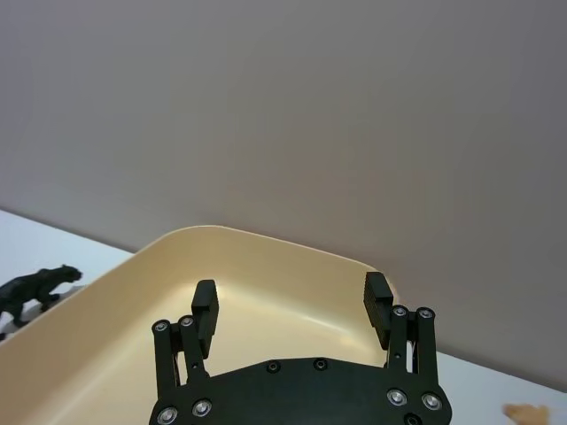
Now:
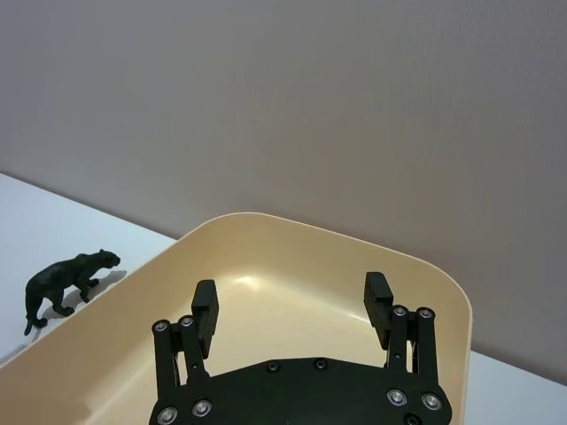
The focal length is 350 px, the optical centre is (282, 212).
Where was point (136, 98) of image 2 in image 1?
[99, 120]
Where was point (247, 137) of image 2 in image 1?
[204, 156]
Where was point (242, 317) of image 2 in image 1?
hidden
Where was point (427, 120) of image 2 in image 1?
[356, 142]
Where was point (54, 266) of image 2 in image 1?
[15, 280]
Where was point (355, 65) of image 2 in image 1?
[296, 94]
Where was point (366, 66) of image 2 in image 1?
[304, 96]
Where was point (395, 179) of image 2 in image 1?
[334, 192]
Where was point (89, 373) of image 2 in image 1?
[49, 379]
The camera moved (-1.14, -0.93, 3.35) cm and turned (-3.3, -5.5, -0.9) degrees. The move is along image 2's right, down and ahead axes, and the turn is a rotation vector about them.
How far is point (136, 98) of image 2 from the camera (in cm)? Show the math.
Match in image 1: (99, 120)
Lens distortion: small
Without the rotation = (99, 120) rotated by (3.3, 5.5, 0.9) degrees = (139, 100)
Shift in x = 139 − 136 = 3 px, too small to triangulate
Depth by eye ≈ 38.0 cm
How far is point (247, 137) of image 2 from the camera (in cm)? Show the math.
Match in image 1: (204, 156)
Lens distortion: small
Without the rotation = (204, 156) rotated by (3.3, 5.5, 0.9) degrees = (239, 135)
Shift in x = 239 − 247 = -8 px, too small to triangulate
Depth by eye ≈ 32.7 cm
